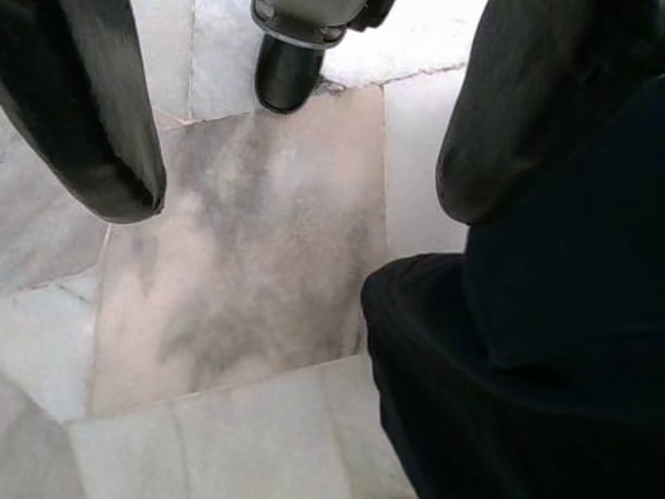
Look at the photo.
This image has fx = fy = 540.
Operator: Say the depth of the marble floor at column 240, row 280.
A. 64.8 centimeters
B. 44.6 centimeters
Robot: A. 64.8 centimeters
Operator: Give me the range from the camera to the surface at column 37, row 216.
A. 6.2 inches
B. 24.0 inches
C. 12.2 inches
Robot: B. 24.0 inches
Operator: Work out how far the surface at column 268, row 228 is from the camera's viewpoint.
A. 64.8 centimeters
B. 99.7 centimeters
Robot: A. 64.8 centimeters
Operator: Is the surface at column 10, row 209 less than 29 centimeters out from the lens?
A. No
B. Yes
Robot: A. No
